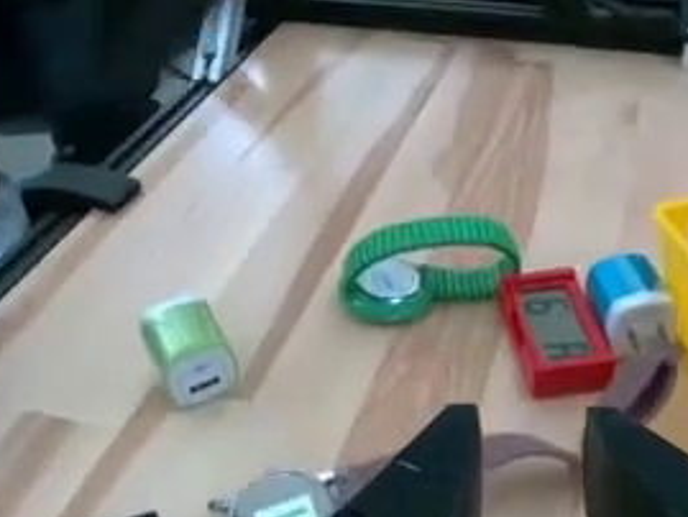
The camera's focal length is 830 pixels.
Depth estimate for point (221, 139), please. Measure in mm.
518mm.
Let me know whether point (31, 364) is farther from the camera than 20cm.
Yes.
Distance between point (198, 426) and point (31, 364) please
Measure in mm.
87mm.
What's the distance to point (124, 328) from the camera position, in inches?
15in.
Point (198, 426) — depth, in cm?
33cm.
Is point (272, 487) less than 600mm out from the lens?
Yes.
